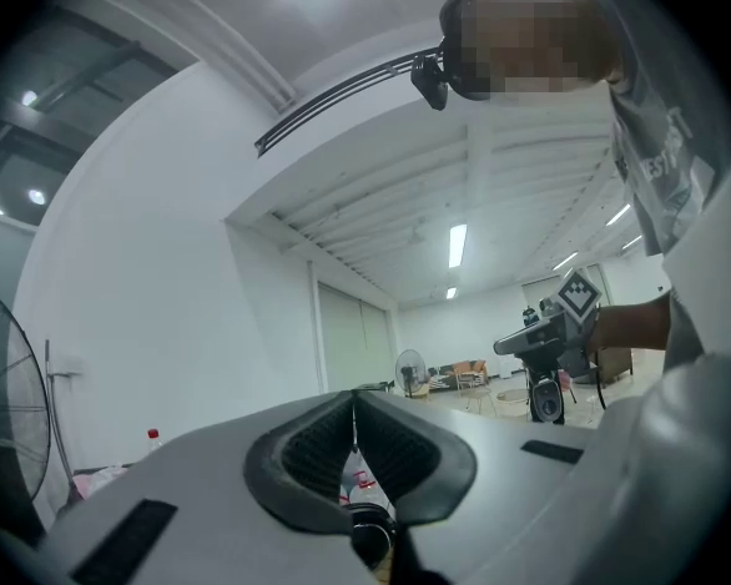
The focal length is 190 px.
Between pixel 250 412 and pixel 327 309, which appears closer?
pixel 250 412

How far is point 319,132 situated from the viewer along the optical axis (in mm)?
948

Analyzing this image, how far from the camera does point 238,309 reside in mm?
1190

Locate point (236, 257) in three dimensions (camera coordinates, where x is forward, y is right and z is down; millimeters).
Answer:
(1267, -996, -280)

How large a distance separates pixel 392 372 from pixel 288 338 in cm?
363.4

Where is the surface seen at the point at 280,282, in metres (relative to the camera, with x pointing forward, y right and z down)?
(1.672, -0.804, -0.098)

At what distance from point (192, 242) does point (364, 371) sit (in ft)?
9.845

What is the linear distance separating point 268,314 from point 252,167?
1221 millimetres

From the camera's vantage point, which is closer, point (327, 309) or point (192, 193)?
point (192, 193)

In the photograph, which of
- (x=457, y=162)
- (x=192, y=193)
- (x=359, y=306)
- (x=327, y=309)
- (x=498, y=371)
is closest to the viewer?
(x=192, y=193)

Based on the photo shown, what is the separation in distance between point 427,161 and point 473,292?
501.2cm

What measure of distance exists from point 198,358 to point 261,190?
1149 mm

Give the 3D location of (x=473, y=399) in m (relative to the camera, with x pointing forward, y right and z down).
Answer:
(3.331, 2.286, 2.219)

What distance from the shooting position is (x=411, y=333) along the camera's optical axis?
5640 mm

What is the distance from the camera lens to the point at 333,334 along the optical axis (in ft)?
8.349

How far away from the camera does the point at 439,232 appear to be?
2383 mm

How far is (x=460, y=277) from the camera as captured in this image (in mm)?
4039

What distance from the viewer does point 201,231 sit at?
1014 mm

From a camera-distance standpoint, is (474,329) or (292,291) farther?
(474,329)

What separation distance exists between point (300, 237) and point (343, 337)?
1585mm

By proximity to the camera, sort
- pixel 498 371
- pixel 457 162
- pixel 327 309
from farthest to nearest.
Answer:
pixel 498 371 → pixel 327 309 → pixel 457 162

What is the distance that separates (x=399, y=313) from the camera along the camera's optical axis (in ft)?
19.395

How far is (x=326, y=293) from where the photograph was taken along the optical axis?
2.684 m
